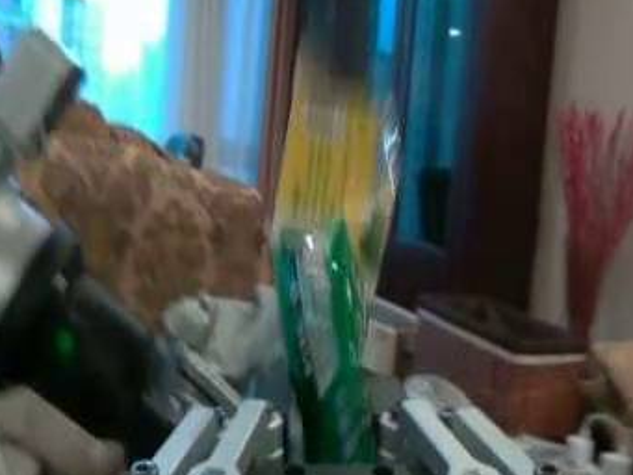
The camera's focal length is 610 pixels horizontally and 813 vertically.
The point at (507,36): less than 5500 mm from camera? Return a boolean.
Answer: true
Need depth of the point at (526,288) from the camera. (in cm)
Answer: 249.9 cm
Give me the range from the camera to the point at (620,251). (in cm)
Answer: 216.7 cm
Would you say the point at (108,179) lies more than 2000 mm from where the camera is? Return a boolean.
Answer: false
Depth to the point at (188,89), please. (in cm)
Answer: 347.0 cm
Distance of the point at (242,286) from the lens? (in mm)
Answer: 1507 mm
